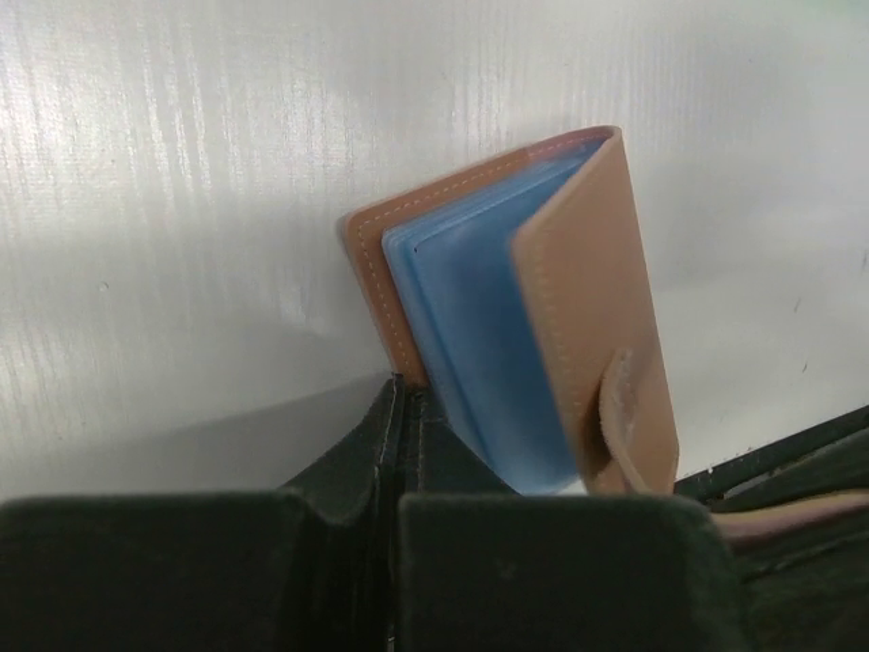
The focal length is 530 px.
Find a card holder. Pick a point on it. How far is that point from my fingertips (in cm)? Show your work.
Where the fingertips would meet: pixel (415, 399), depth ~ 14.9 cm
Card holder: pixel (444, 272), depth ~ 13.5 cm
Ahead = object depth - fingertip depth = 13.5 - 14.9 = -1.4 cm
Right of the fingertips ~ 0.8 cm
Down from the fingertips ~ -3.4 cm
Straight-line distance = sqrt(ahead**2 + right**2 + down**2) = sqrt((-1.4)**2 + 0.8**2 + (-3.4)**2) = 3.8 cm
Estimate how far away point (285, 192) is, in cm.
12.5
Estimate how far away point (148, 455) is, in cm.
12.1
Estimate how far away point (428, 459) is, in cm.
9.0
